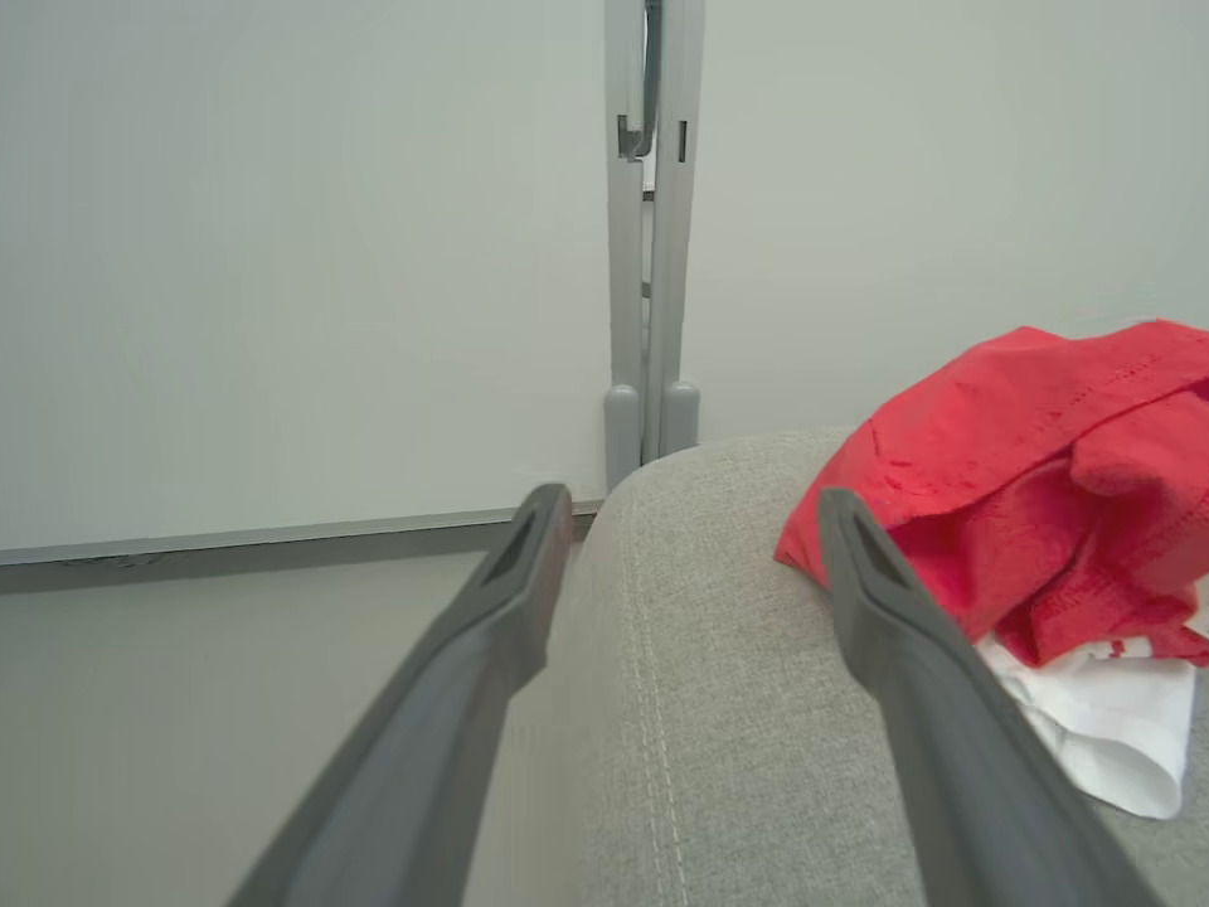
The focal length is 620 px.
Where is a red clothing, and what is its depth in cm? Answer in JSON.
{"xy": [1078, 470], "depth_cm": 19.1}
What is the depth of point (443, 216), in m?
0.556
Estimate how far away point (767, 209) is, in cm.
61.2
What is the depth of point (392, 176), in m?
0.529
